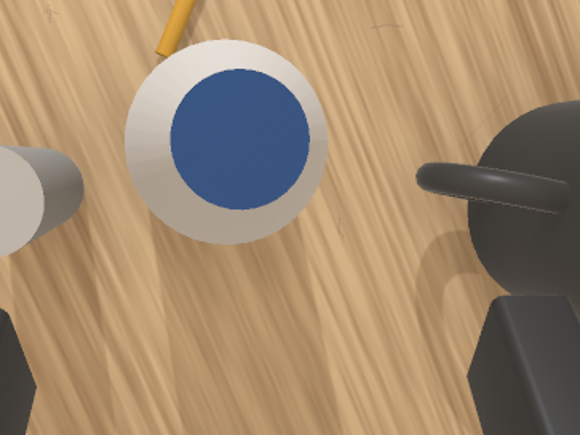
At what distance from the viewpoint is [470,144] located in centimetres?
28.5

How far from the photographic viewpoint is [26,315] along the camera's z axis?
10.33 inches

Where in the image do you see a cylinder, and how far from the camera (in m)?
[0, 197], 0.179 m

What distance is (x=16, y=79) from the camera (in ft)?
0.836

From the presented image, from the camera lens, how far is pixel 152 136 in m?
0.171

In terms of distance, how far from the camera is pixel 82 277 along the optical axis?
26.5 centimetres

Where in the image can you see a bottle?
(226, 141)

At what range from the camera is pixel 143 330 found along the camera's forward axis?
0.270m

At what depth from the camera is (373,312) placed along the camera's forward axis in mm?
284
